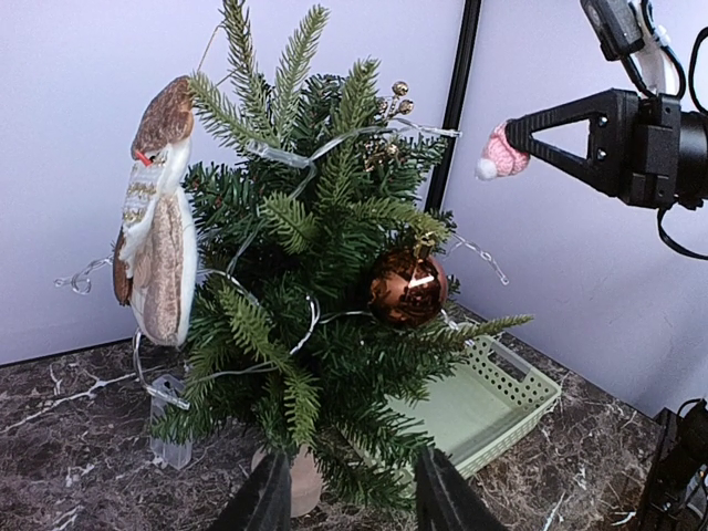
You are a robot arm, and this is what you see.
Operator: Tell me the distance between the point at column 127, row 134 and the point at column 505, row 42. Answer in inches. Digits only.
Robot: 32.1
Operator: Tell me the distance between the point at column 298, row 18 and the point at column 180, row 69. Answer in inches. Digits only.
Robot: 8.6
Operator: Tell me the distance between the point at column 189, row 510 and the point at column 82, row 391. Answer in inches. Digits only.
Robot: 9.5
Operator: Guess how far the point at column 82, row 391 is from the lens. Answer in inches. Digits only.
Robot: 16.6
